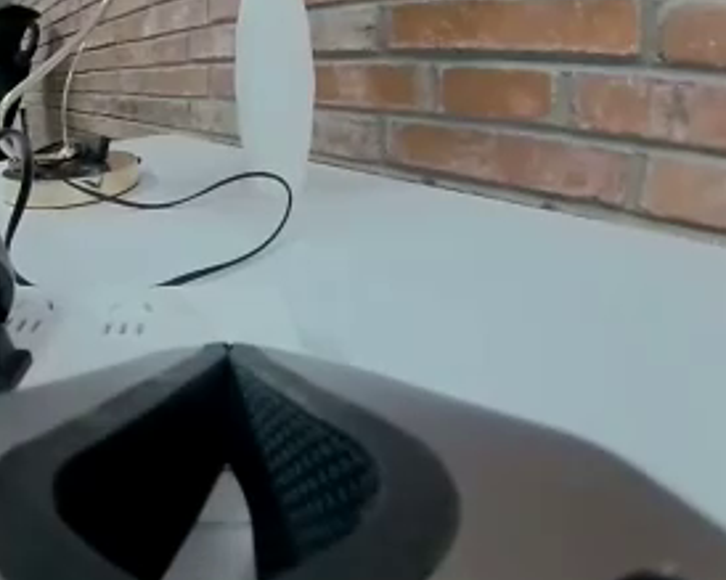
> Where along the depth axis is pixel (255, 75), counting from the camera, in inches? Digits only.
11.9
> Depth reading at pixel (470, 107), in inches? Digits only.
14.1
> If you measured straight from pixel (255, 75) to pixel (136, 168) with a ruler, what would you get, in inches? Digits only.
6.8
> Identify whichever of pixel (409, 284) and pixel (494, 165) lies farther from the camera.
pixel (494, 165)
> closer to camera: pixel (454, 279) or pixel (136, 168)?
pixel (454, 279)
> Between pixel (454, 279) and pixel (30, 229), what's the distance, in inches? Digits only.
12.9
